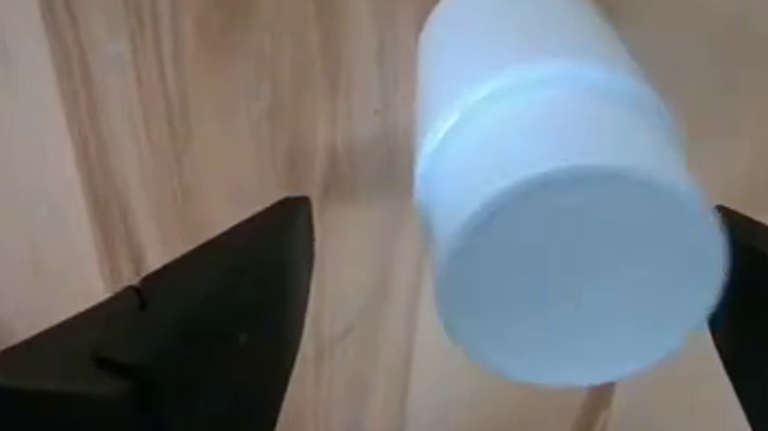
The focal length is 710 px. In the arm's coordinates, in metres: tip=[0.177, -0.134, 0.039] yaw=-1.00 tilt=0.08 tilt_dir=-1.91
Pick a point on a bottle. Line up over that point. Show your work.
Bottle: pixel (564, 231)
Spot straight below the gripper: (514, 239)
Gap right in the image ≈ 0.003 m
Gap up in the image ≈ 0.012 m
Image right, in the arm's axes = (cos(yaw), sin(yaw)) = (cos(-1.00), sin(-1.00)) = (0.540, -0.841)
Image up, in the arm's axes = (-sin(yaw), cos(yaw)) = (0.841, 0.540)
Move = gap right × image right + gap up × image up = 0.003 × (0.540, -0.841) + 0.012 × (0.841, 0.540) = (0.012, 0.004) m
Target = tip + move = (0.177, -0.134) + (0.012, 0.004) = (0.189, -0.130) m
Length of the move = √(0.012² + 0.004²) = 0.013 m
Lined up to begin with (within 0.02 m)? 0.013 < 0.02, so yes
